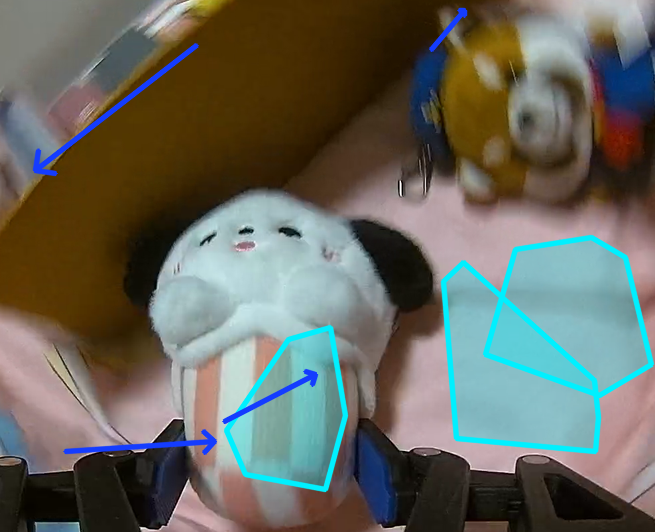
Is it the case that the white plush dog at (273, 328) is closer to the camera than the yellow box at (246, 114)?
Yes

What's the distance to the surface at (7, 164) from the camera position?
15.2 cm

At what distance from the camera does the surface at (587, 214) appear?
19.4 cm

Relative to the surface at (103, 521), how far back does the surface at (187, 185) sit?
11.6 cm

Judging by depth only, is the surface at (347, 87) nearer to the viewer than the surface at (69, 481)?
No

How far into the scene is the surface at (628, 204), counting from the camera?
19.1 cm

